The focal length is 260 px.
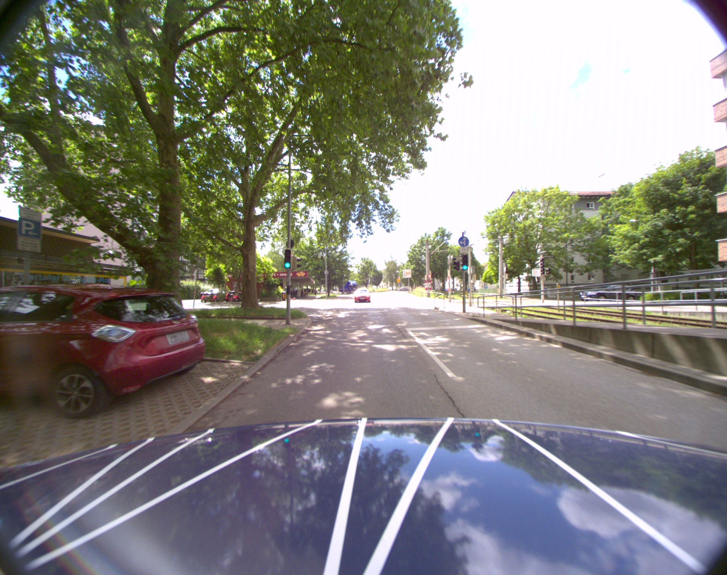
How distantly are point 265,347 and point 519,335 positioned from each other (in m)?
7.19

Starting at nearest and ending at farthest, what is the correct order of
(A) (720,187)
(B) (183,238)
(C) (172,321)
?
1. (C) (172,321)
2. (B) (183,238)
3. (A) (720,187)

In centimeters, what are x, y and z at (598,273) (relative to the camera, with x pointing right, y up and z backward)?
(3448, 253, -3768)

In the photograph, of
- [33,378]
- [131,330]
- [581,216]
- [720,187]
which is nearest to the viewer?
[33,378]

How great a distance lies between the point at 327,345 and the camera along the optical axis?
781cm

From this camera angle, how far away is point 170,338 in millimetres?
3691

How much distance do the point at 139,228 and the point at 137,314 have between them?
3240 millimetres

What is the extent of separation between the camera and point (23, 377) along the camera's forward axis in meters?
2.89

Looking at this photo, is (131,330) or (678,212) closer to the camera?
(131,330)

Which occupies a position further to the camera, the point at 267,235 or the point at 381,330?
the point at 267,235

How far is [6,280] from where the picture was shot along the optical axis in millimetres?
10167

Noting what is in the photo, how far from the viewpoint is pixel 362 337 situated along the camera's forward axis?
905 cm

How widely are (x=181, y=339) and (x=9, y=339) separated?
162 centimetres

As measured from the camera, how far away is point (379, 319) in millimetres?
13735

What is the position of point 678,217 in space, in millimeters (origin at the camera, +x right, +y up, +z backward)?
(21685, 5048, -17660)

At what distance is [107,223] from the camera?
17.9 ft

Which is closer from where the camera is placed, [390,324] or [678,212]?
[390,324]

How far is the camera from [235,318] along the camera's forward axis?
12041 mm

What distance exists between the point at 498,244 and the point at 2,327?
128ft

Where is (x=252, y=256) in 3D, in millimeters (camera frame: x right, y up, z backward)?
(-5933, 1808, -13504)

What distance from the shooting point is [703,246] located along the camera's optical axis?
1683 centimetres

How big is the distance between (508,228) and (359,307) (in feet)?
76.6

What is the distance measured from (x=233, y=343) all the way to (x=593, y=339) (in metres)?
8.26
